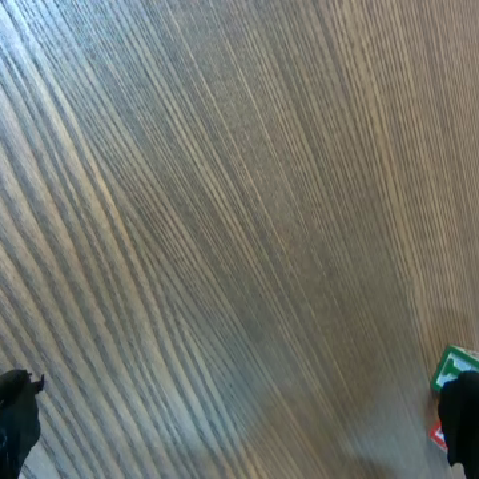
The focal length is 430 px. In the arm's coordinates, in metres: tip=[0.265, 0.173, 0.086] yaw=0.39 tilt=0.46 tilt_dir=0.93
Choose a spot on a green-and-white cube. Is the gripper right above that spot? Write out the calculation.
Green-and-white cube: pixel (462, 359)
Going straight down, the gripper lands at: (153, 269)
Error right in the picture ≈ 0.185 m
Error up in the picture ≈ -0.076 m
Picture right, in the arm's axes = (cos(yaw), sin(yaw)) = (cos(0.39), sin(0.39)) = (0.925, 0.380)
Picture up, in the arm's axes = (-sin(yaw), cos(yaw)) = (-0.380, 0.925)
Move = error right * picture right + error up * picture up = 0.185 * (0.925, 0.380) + (-0.076) * (-0.380, 0.925) = (0.200, 0.000) m
Goal = tip + move = (0.265, 0.173) + (0.200, 0.000) = (0.465, 0.173) m
Length of the move = sqrt(0.200^2 + 0.000^2) = 0.200 m
Lined up (within 0.02 m)? 0.200 >= 0.02, so no
